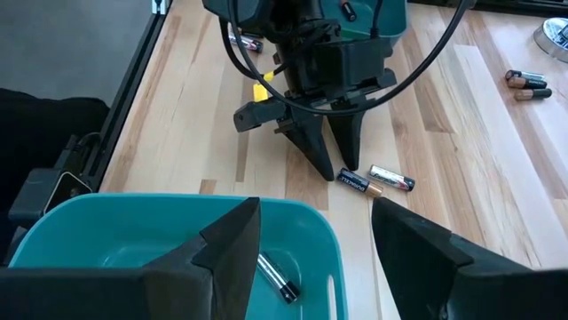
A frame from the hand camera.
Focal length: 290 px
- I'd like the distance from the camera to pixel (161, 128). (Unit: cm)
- 33.1 centimeters
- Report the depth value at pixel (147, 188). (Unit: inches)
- 11.5 inches
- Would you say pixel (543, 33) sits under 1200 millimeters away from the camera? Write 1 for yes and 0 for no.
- 1
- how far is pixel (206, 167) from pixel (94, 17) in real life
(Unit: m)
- 1.837 meters
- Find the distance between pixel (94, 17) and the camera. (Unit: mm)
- 1605 millimeters
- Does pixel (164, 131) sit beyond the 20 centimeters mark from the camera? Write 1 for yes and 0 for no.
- 1
